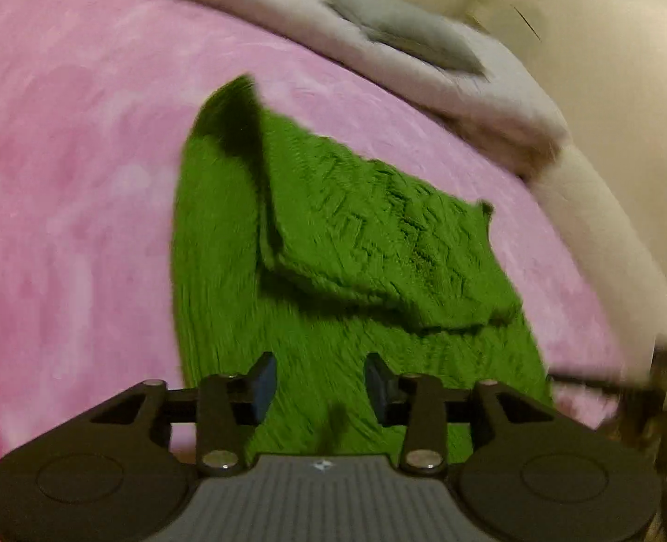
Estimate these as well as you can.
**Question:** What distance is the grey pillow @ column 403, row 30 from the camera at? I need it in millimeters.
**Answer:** About 722 millimeters

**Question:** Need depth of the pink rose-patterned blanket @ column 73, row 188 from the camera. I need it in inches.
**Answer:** About 6.8 inches

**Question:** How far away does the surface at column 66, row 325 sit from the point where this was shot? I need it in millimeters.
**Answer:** About 130 millimeters

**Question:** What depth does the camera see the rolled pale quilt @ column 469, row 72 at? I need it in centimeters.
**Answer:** About 83.3 centimeters

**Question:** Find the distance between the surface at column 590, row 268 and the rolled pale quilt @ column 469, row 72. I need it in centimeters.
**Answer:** About 71.5 centimeters

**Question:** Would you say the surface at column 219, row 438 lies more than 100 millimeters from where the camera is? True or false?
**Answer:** False

